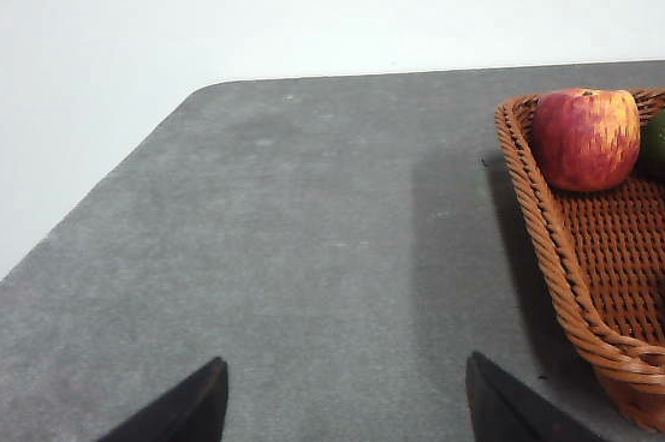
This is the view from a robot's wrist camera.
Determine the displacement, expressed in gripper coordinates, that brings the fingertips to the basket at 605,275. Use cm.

Using the gripper's own axes, the move from the fingertips to the basket at 605,275 is 14.5 cm to the right, 5.8 cm down and 18.1 cm forward.

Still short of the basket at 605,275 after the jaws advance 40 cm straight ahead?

No

